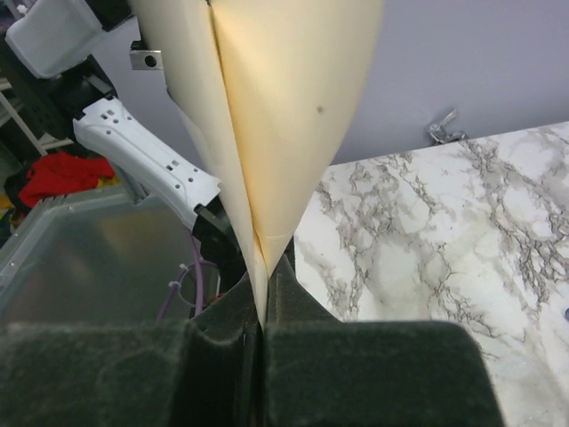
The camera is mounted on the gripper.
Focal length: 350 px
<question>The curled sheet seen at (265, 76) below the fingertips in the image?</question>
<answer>No.</answer>
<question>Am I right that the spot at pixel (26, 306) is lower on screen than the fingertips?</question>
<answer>Yes.</answer>
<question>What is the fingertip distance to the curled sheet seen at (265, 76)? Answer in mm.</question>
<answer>About 83 millimetres.</answer>
